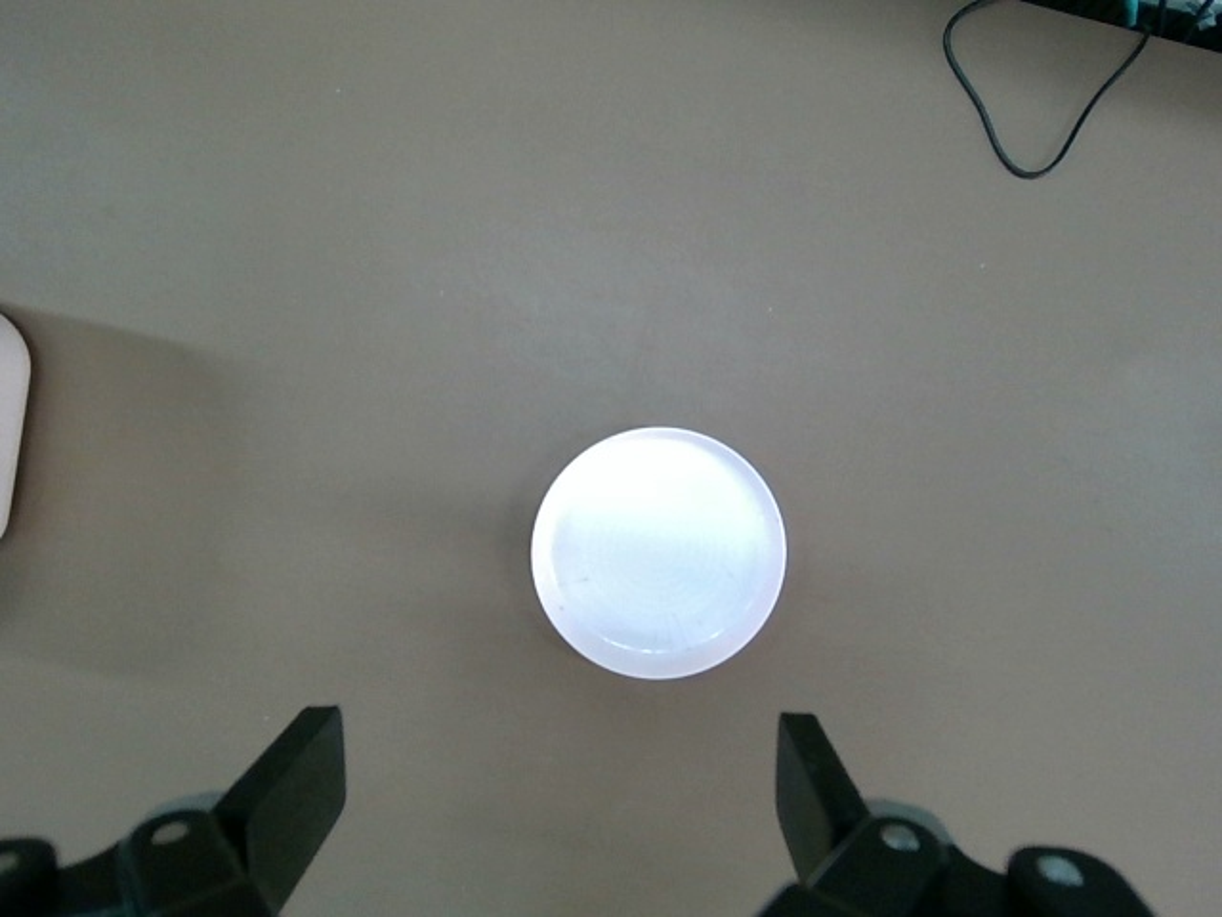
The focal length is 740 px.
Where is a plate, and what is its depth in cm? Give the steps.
Pixel: (659, 530)
Edge pixels: (531, 553), (785, 553)
Span in the image = 785 - 531 = 254 px
Real span ≈ 18.4 cm
Depth = focal length · real span / span in the image = 740 · 18.4 / 254 = 53.6 cm
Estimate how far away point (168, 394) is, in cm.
54.2
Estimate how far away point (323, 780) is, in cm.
14.1
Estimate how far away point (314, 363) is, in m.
0.54
